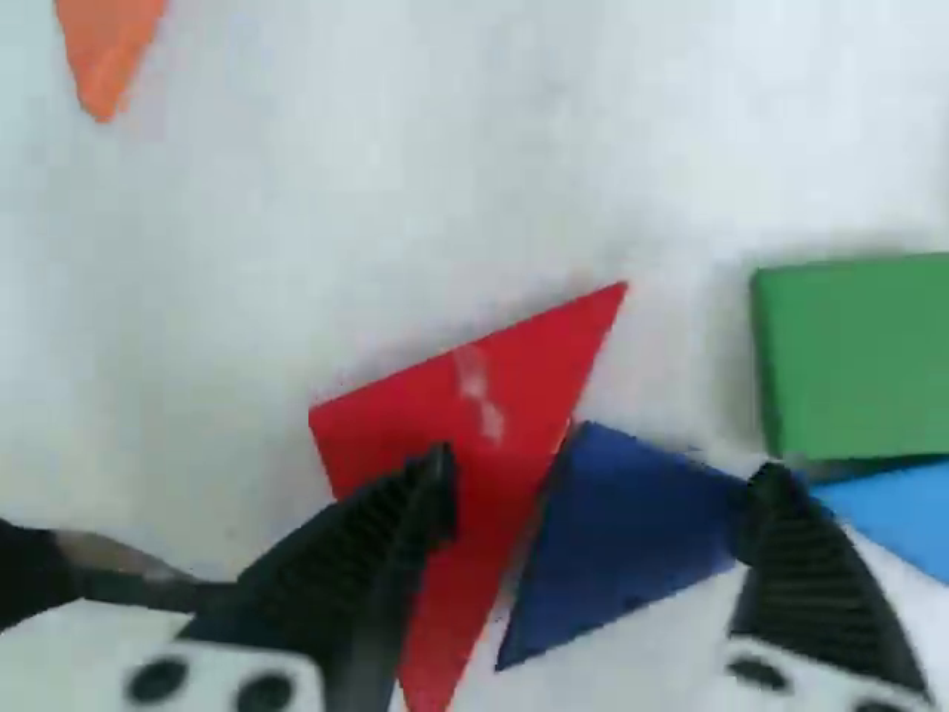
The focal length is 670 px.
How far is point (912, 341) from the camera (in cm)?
12.6
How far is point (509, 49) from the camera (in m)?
0.142
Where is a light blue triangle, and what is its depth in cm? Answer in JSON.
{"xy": [897, 508], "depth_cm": 12.9}
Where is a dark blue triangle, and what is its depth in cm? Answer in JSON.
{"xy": [633, 530], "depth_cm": 13.1}
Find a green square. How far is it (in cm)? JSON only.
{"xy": [851, 334], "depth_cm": 12.7}
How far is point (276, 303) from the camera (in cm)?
14.5
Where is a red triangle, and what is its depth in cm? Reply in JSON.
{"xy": [498, 396], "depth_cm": 13.6}
